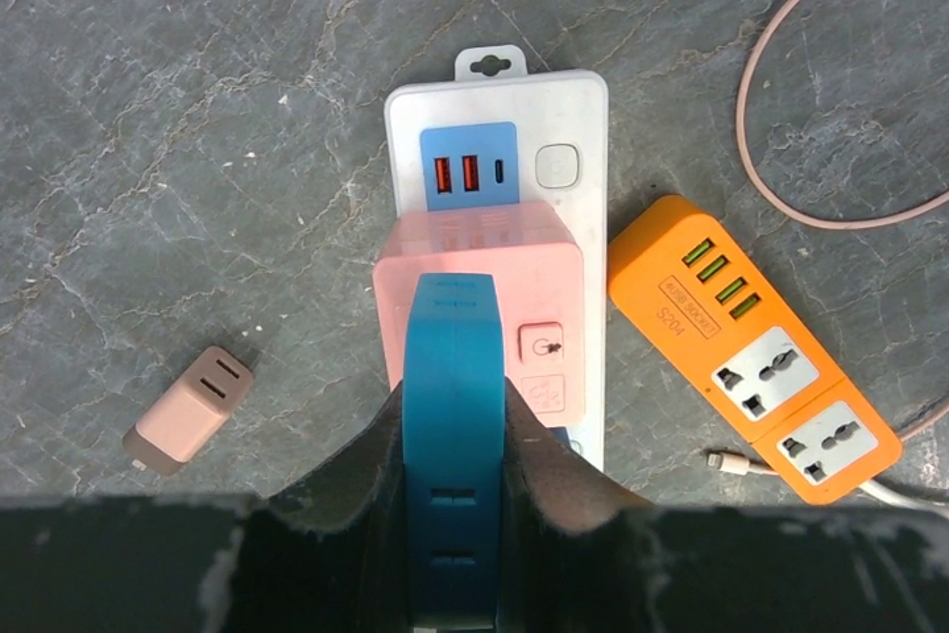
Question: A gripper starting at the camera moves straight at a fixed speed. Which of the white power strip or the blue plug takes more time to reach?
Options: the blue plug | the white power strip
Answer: the white power strip

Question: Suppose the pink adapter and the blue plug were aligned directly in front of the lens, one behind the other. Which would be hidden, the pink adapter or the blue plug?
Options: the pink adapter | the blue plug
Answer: the pink adapter

